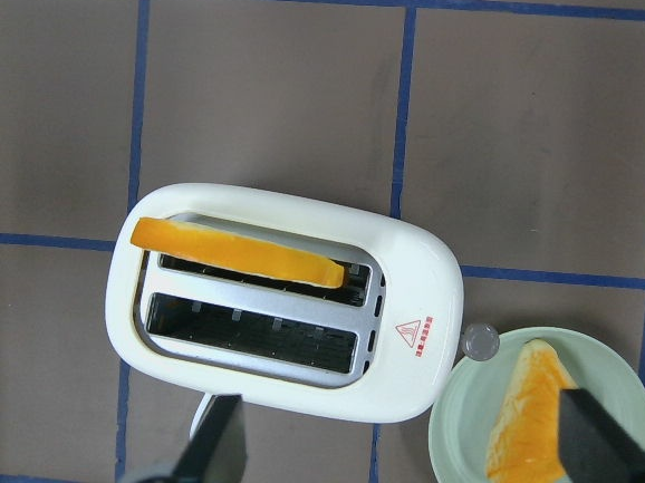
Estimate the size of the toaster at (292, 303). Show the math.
Physical size ≈ 21.9 cm
Opposite edges: (111, 267), (459, 336)
Size in the image = √((459 − 111)² + (336 − 267)²) = 355 px
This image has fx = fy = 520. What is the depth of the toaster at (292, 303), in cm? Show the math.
Distance from the camera = focal length × physical size / size in the image = 520 × 21.9 / 355 = 32.1 cm
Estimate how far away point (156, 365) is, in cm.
31.5
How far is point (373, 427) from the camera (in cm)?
48.2
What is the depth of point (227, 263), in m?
0.232
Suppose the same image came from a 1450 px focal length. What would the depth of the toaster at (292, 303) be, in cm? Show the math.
Distance from the camera = focal length × physical size / size in the image = 1450 × 21.9 / 355 = 89.5 cm
